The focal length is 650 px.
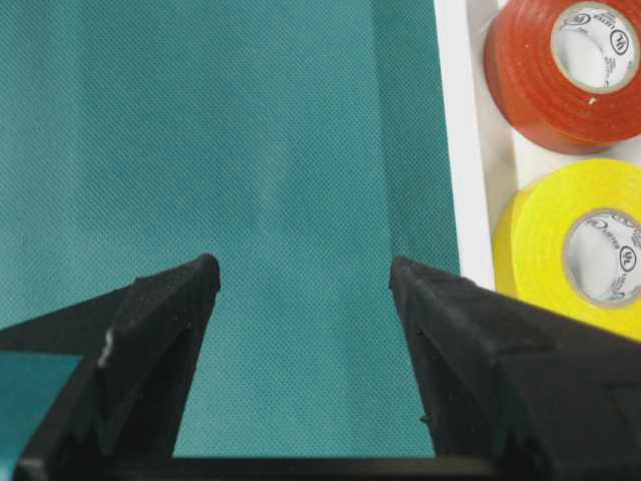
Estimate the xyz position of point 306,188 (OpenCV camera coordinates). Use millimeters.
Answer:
(-3, -23, 245)

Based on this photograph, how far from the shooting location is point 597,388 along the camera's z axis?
0.264 feet

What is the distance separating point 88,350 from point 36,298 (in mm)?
151

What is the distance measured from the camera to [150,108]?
240 millimetres

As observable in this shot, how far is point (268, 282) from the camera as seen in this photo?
0.785ft

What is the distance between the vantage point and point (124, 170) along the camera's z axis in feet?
0.775

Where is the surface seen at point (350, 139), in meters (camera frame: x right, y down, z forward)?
(0.013, -0.042, 0.250)

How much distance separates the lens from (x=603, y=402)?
79 mm

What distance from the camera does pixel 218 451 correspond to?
0.752 ft

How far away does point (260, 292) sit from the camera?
0.238 meters

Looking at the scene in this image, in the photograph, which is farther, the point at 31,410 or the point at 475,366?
the point at 475,366

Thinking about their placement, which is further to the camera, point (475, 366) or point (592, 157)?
point (592, 157)

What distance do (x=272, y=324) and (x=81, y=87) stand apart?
0.364ft

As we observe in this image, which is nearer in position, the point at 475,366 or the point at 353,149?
the point at 475,366

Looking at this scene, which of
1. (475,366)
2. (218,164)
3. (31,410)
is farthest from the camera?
(218,164)

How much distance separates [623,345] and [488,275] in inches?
4.64

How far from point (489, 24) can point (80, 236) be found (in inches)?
7.06

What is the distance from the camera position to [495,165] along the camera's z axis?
255mm

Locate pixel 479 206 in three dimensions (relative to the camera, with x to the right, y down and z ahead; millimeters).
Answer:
(53, -14, 210)

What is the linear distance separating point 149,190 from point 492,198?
0.427 ft

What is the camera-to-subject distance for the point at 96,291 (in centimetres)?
23.0

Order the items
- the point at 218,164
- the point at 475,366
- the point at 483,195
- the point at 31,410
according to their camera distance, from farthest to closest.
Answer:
the point at 218,164
the point at 483,195
the point at 475,366
the point at 31,410

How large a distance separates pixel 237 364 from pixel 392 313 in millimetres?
60
